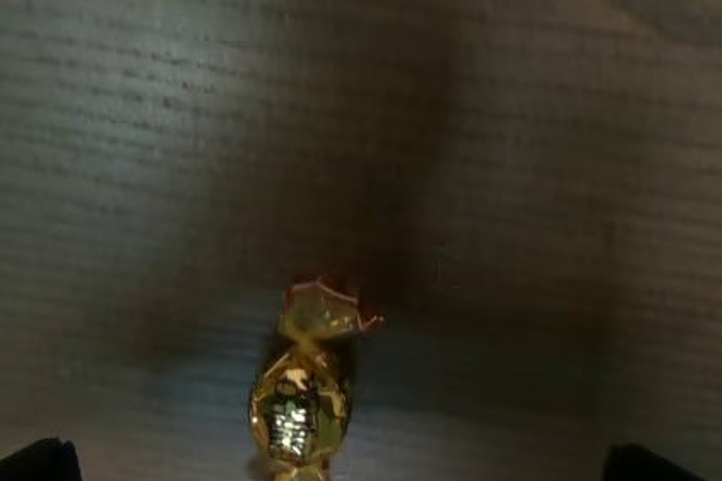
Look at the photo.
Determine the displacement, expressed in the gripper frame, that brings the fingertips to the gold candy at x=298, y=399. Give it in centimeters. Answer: Left by 1.0 centimeters, up by 0.0 centimeters, forward by 1.1 centimeters
